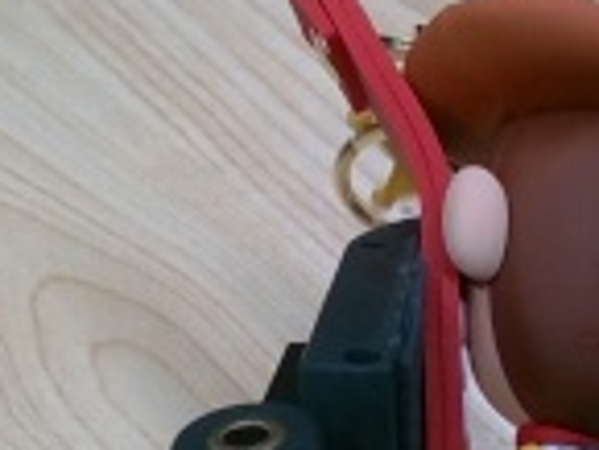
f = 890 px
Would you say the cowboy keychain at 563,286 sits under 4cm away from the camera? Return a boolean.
false
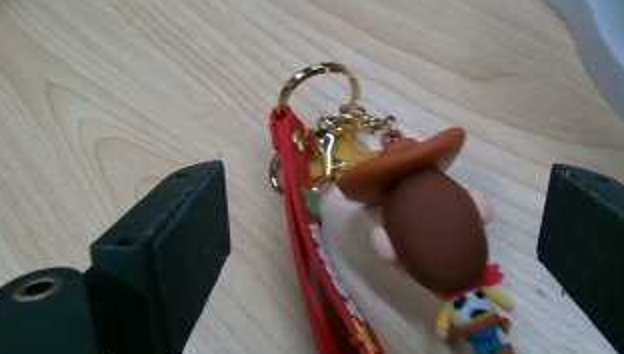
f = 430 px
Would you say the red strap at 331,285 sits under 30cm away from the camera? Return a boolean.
true
